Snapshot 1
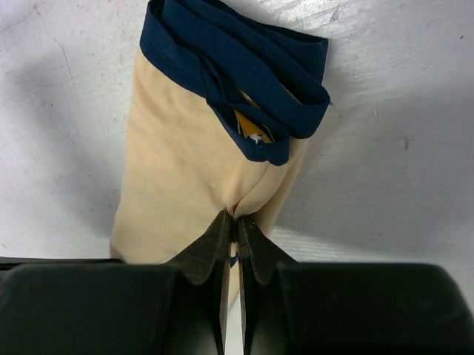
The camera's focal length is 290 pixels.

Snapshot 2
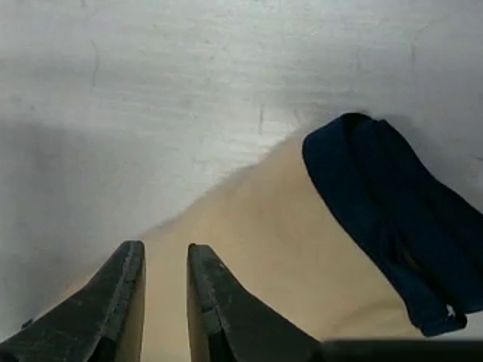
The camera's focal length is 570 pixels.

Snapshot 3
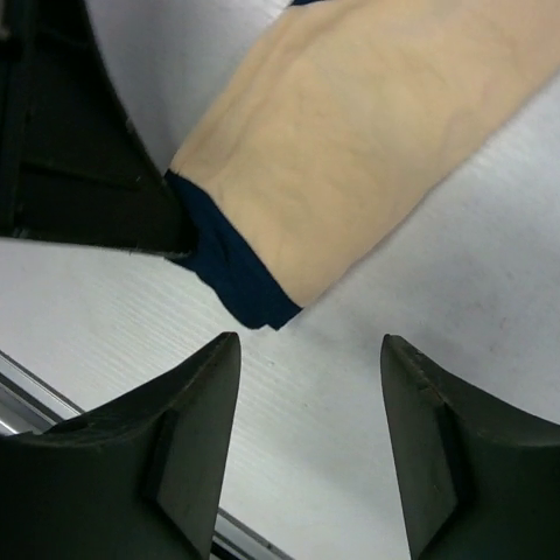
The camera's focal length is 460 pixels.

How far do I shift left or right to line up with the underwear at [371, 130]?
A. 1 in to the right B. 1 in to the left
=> A
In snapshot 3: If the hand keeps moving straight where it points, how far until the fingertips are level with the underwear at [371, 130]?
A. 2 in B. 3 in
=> B
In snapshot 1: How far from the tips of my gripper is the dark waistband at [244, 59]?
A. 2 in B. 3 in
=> B
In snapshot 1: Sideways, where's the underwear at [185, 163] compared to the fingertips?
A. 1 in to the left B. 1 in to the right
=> A
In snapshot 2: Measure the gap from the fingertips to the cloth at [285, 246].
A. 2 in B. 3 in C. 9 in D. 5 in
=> B
